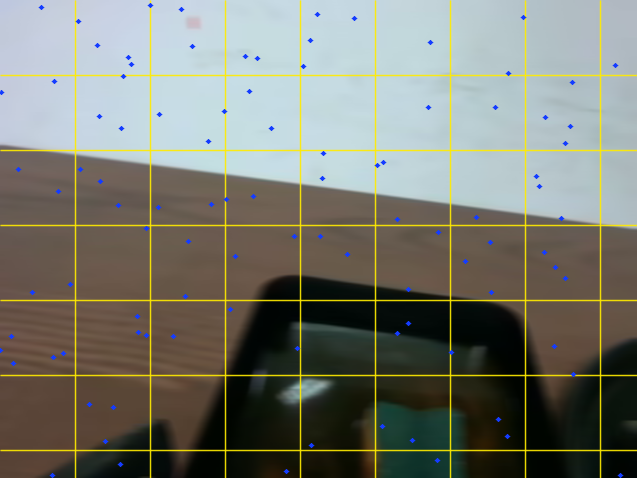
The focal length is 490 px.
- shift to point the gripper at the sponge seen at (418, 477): 0.5 inches to the right, 4.9 inches down
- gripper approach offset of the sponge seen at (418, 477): 4.0 inches
